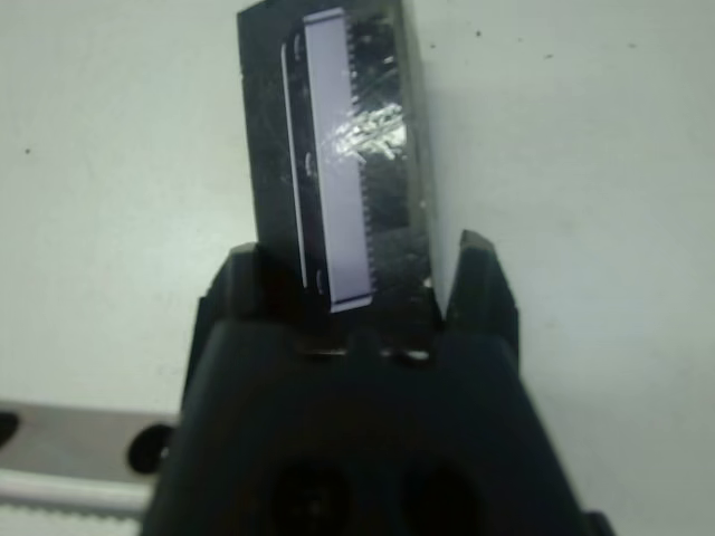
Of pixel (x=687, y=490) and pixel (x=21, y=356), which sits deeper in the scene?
pixel (x=21, y=356)
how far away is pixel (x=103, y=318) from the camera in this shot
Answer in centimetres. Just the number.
14.1
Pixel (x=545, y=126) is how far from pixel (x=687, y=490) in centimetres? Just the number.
14.4
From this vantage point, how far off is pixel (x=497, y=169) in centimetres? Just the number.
13.5
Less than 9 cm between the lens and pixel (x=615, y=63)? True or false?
False
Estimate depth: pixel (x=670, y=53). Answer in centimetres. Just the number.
13.6
